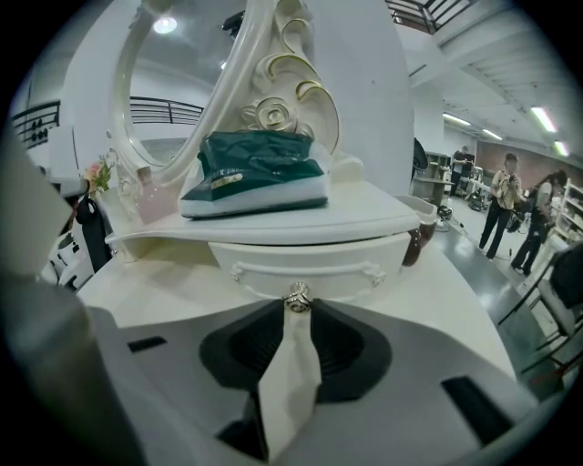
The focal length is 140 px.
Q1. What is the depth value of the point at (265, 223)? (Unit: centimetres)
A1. 10.6cm.

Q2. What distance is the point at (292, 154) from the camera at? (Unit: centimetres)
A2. 13.2cm.

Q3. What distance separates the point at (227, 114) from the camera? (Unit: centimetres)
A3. 15.4cm.

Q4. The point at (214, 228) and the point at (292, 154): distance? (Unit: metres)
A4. 0.107m.

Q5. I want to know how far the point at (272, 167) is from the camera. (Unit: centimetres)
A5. 10.9cm.

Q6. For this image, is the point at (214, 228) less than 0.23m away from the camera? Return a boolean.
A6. True

